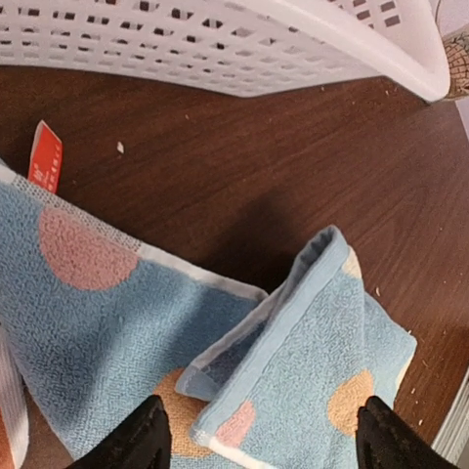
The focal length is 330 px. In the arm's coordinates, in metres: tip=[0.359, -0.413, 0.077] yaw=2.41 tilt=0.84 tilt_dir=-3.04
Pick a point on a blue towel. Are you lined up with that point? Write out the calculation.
Blue towel: pixel (287, 380)
Spot straight below the gripper: (214, 390)
Offset right in the image ~ 0.037 m
Offset up in the image ~ -0.001 m
Image right, in the arm's axes = (cos(yaw), sin(yaw)) = (cos(2.41), sin(2.41)) = (-0.744, 0.668)
Image up, in the arm's axes = (-sin(yaw), cos(yaw)) = (-0.668, -0.744)
Move = offset right * image right + offset up * image up = 0.037 * (-0.744, 0.668) + (-0.001) * (-0.668, -0.744) = (-0.027, 0.025) m
Goal = tip + move = (0.359, -0.413) + (-0.027, 0.025) = (0.332, -0.388) m
Distance to move = sqrt((-0.027)**2 + 0.025**2) = 0.037 m
Lined up (within 0.02 m)? 0.037 >= 0.02, so no
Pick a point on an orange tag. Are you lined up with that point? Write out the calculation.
Orange tag: pixel (47, 153)
Spot straight below the gripper: (214, 390)
Offset right in the image ~ -0.069 m
Offset up in the image ~ 0.089 m
Image right, in the arm's axes = (cos(yaw), sin(yaw)) = (cos(2.41), sin(2.41)) = (-0.744, 0.668)
Image up, in the arm's axes = (-sin(yaw), cos(yaw)) = (-0.668, -0.744)
Move = offset right * image right + offset up * image up = -0.069 * (-0.744, 0.668) + 0.089 * (-0.668, -0.744) = (-0.008, -0.112) m
Goal = tip + move = (0.359, -0.413) + (-0.008, -0.112) = (0.351, -0.525) m
Distance to move = sqrt((-0.008)**2 + (-0.112)**2) = 0.112 m
Lined up (within 0.02 m)? 0.112 >= 0.02, so no
